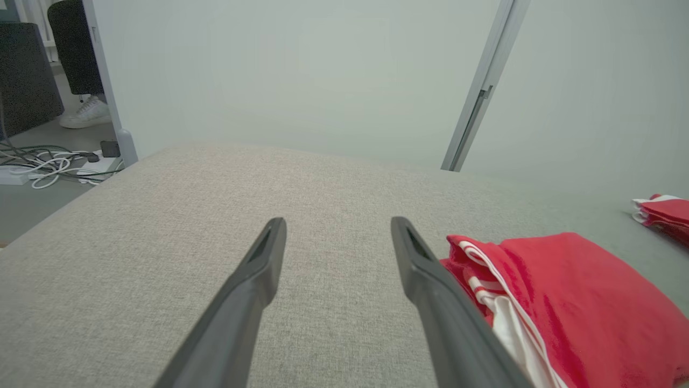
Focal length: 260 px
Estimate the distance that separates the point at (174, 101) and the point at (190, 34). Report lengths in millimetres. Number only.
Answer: 189
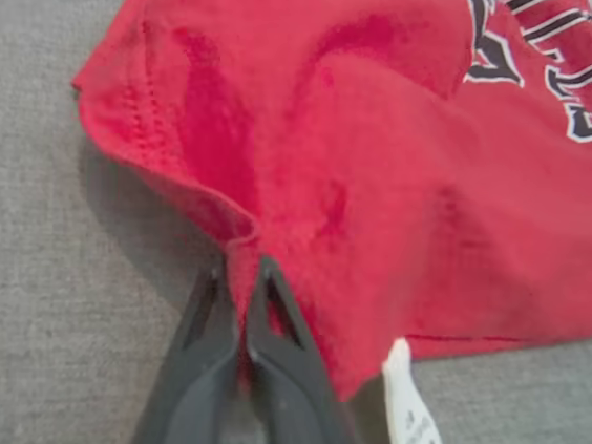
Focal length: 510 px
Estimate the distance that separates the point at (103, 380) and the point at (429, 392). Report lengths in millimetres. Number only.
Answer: 81
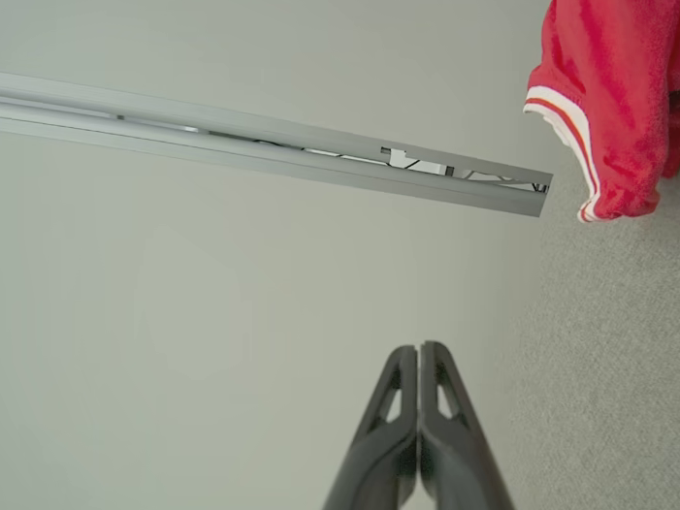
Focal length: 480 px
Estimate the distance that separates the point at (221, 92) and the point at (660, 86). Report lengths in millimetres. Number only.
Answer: 624
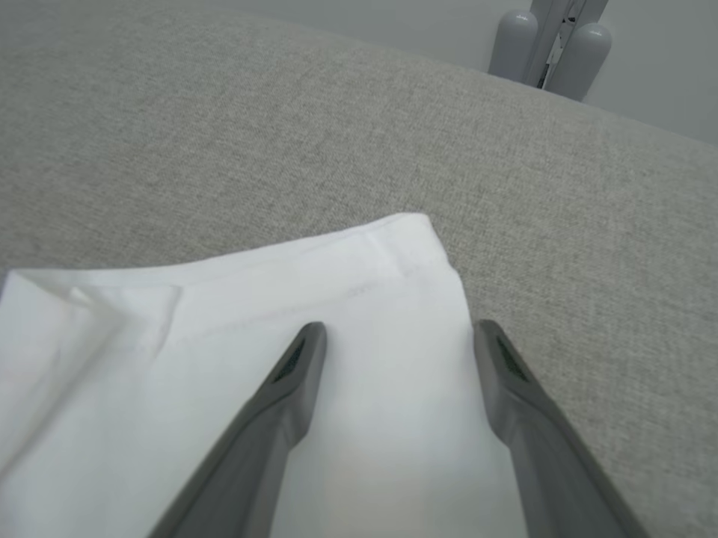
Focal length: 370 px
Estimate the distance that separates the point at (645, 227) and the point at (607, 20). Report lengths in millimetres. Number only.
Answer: 347
